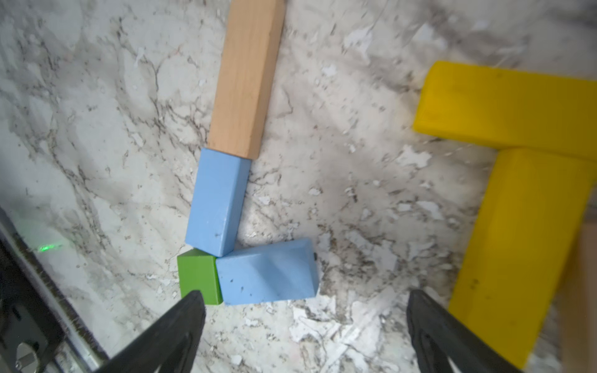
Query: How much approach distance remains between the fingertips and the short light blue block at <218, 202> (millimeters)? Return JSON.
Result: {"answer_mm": 50}
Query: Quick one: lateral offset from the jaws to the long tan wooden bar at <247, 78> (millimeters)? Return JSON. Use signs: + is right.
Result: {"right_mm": -32}
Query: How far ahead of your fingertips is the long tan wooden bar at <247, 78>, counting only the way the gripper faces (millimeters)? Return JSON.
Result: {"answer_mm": 73}
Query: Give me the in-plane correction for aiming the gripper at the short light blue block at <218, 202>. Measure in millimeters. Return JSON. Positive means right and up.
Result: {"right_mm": -52, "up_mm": 21}
